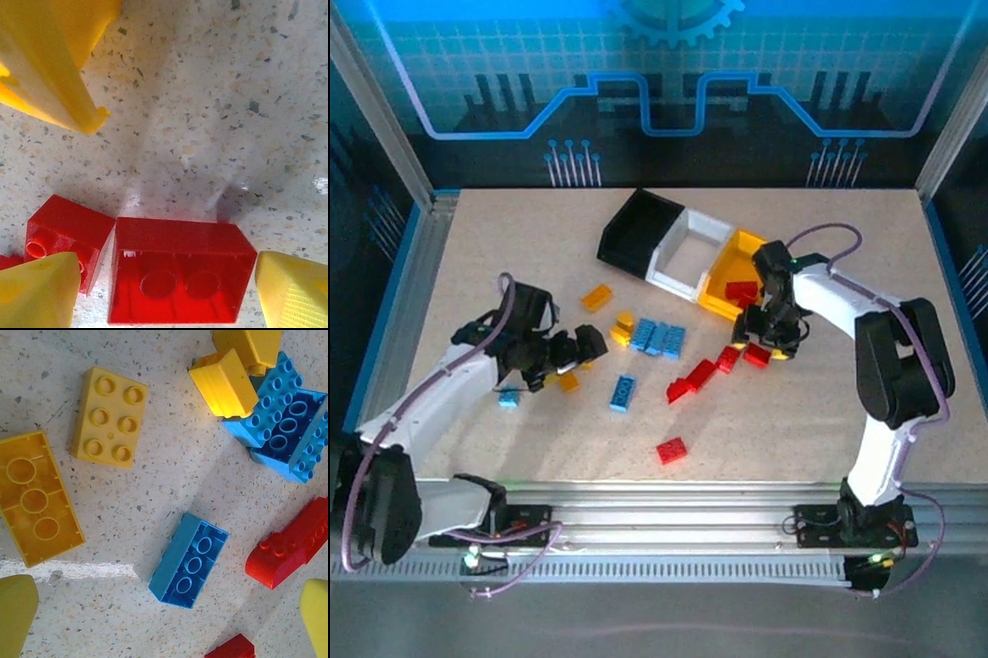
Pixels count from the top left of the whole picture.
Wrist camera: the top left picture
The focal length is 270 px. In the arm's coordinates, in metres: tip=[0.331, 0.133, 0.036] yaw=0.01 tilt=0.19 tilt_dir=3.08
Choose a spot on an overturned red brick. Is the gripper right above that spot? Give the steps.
Overturned red brick: pixel (179, 272)
Spot straight below the gripper: (166, 265)
Offset right in the image ≈ 0.004 m
Offset up in the image ≈ -0.002 m
Image right, in the arm's axes = (cos(yaw), sin(yaw)) = (cos(0.01), sin(0.01)) = (1.000, 0.010)
Image up, in the arm's axes = (-sin(yaw), cos(yaw)) = (-0.010, 1.000)
Move = offset right × image right + offset up × image up = 0.004 × (1.000, 0.010) + (-0.002) × (-0.010, 1.000) = (0.004, -0.002) m
Target = tip + move = (0.331, 0.133) + (0.004, -0.002) = (0.335, 0.131) m
Distance to move = √(0.004² + (-0.002)²) = 0.004 m
Lined up (within 0.02 m)? 0.004 < 0.02, so yes
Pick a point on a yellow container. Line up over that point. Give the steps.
Yellow container: pixel (30, 58)
Spot straight below the gripper: (166, 265)
Offset right in the image ≈ -0.016 m
Offset up in the image ≈ 0.068 m
Image right, in the arm's axes = (cos(yaw), sin(yaw)) = (cos(0.01), sin(0.01)) = (1.000, 0.010)
Image up, in the arm's axes = (-sin(yaw), cos(yaw)) = (-0.010, 1.000)
Move = offset right × image right + offset up × image up = -0.016 × (1.000, 0.010) + 0.068 × (-0.010, 1.000) = (-0.017, 0.068) m
Target = tip + move = (0.331, 0.133) + (-0.017, 0.068) = (0.314, 0.201) m
Distance to move = √((-0.017)² + 0.068²) = 0.070 m
Lined up before the move (within 0.02 m)? 0.070 ≥ 0.02, so no
